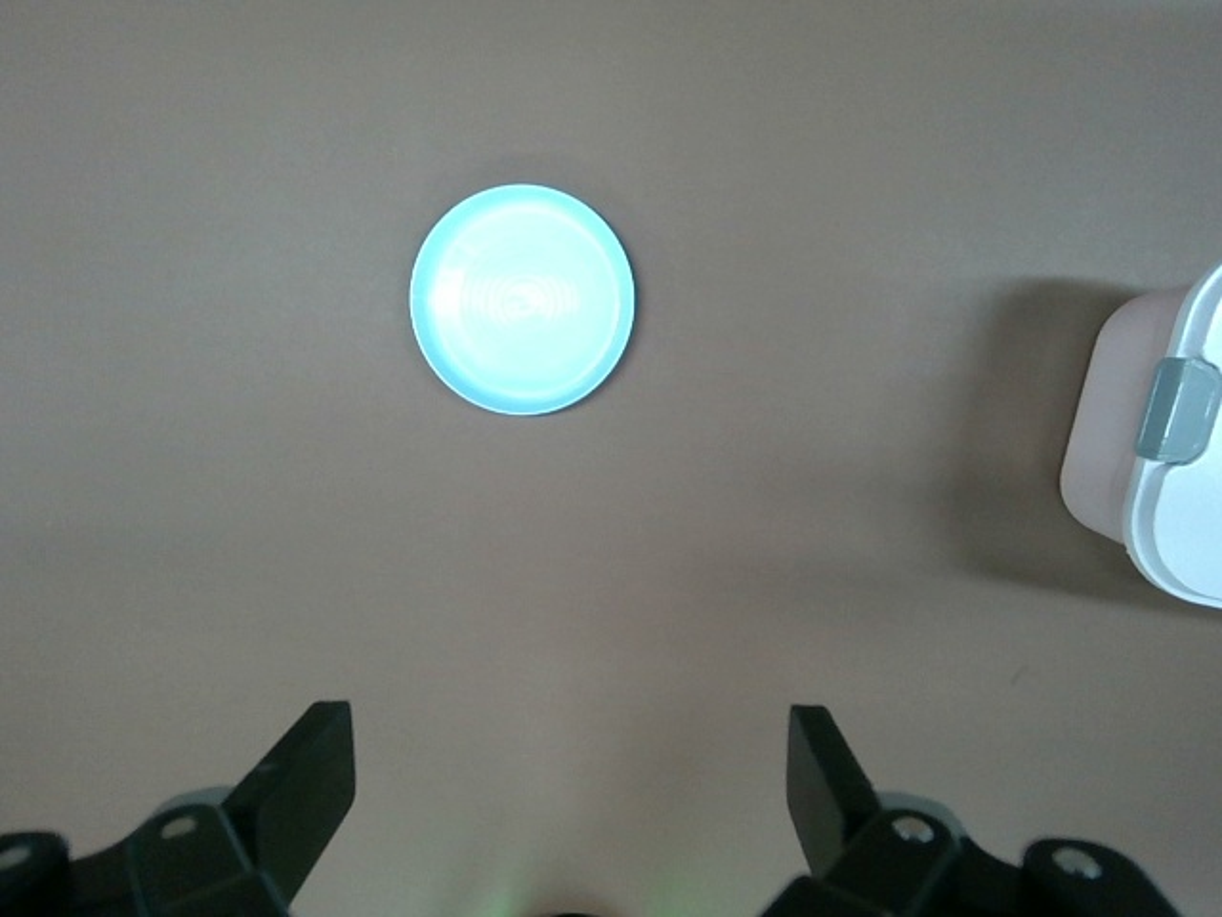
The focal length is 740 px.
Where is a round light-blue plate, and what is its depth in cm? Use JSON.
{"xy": [520, 298], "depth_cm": 61.5}
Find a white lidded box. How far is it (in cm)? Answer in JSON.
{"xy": [1184, 518], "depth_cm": 46.8}
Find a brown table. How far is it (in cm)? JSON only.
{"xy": [231, 575], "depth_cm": 66.8}
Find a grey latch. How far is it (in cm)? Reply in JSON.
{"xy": [1179, 409], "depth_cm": 45.6}
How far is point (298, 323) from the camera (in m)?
0.633
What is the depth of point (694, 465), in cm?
63.5
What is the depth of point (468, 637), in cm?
66.6
